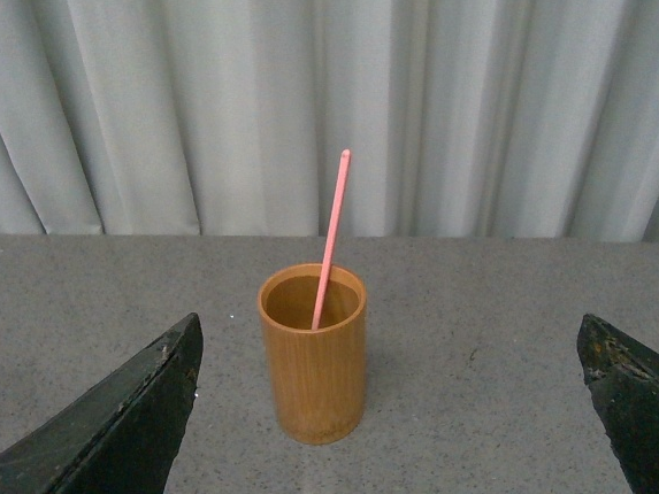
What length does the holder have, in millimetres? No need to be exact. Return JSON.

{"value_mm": 147}

